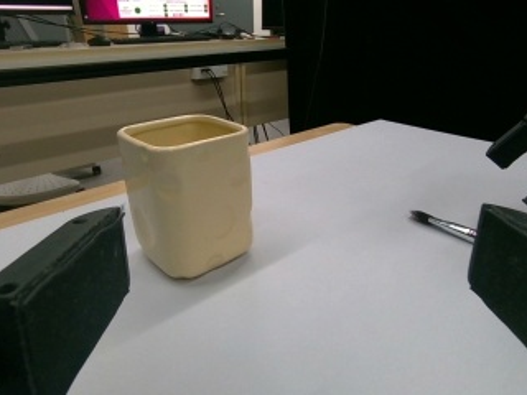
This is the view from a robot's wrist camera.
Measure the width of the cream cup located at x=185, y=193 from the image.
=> Around 3.9 in, I'd say.
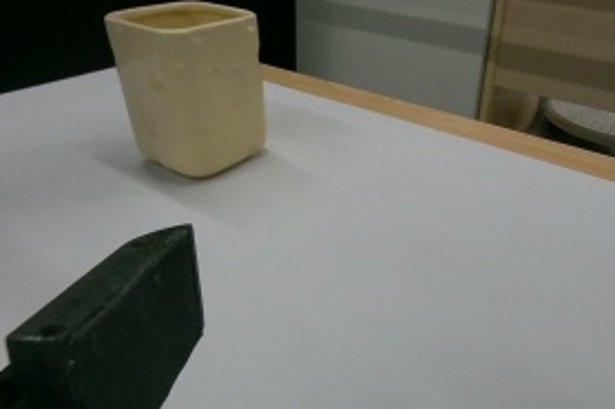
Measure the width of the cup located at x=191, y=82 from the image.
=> Around 3.9 in, I'd say.
